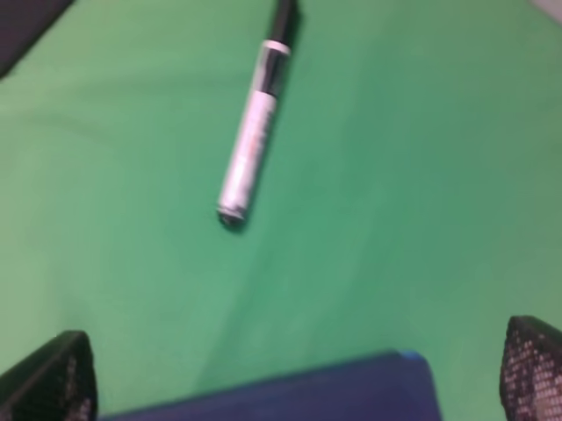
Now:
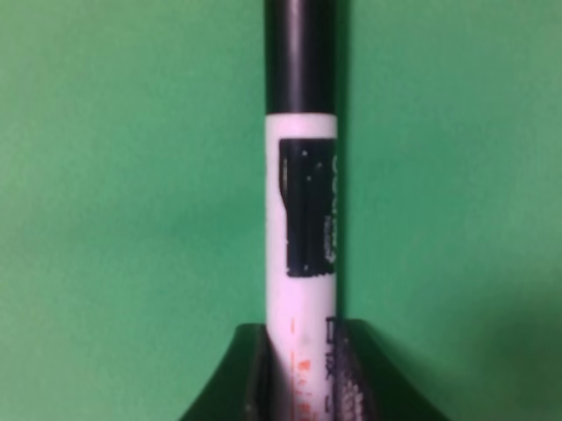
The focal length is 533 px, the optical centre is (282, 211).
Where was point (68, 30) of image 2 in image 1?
[185, 16]
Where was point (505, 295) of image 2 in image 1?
[343, 121]
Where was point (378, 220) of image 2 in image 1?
[295, 90]
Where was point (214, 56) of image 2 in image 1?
[236, 28]
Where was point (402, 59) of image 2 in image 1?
[304, 34]
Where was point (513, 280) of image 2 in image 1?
[345, 116]
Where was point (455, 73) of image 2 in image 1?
[323, 40]
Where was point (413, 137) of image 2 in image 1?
[308, 61]
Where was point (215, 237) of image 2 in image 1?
[234, 93]
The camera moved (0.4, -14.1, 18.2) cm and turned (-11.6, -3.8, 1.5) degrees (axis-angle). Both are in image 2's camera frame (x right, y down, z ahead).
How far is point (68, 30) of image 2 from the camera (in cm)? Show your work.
In image 1: (185, 16)
Lens distortion: small
Without the rotation = (185, 16) rotated by (11.6, 3.8, -1.5) degrees = (206, -113)
Disparity in y = -113 - 30 = -143 px
Pixels from centre = -113 - 211 = -324 px
Depth = (focal length × move down - pixels from centre × move ahead) / disparity = (533 × (-14.1) - (-324) × 18.2) / (-143) = (-7515.3 - (-5896.8)) / (-143) = -1618.5 / (-143) = 11.3 cm
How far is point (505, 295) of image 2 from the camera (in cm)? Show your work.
In image 1: (343, 121)
Lens distortion: small
Without the rotation = (343, 121) rotated by (11.6, 3.8, -1.5) degrees = (380, 1)
Disparity in y = 1 - 295 = -294 px
Pixels from centre = 1 - 211 = -210 px
Depth = (focal length × move down - pixels from centre × move ahead) / disparity = (533 × (-14.1) - (-210) × 18.2) / (-294) = (-7515.3 - (-3822)) / (-294) = -3693.3 / (-294) = 12.6 cm
